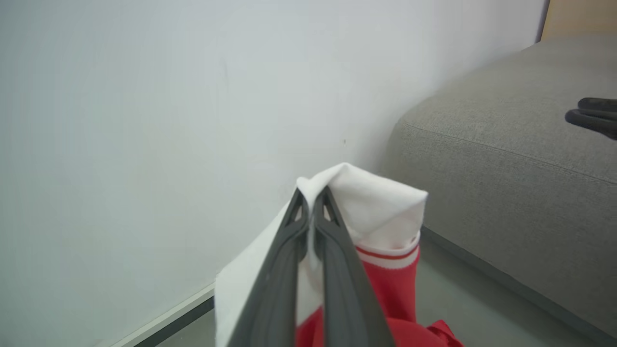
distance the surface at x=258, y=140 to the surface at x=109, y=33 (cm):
27.2
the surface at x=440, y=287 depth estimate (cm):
52.2
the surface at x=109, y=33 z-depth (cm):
29.7
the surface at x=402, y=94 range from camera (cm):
67.1
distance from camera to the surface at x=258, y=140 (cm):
47.8
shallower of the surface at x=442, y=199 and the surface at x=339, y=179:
surface at x=339, y=179
